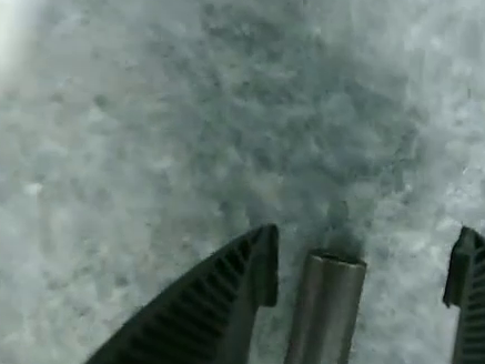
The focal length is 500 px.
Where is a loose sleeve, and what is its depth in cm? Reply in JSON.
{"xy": [326, 317], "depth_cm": 13.9}
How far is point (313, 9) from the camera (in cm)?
16.2
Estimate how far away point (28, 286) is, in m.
0.170
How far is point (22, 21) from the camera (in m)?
0.177
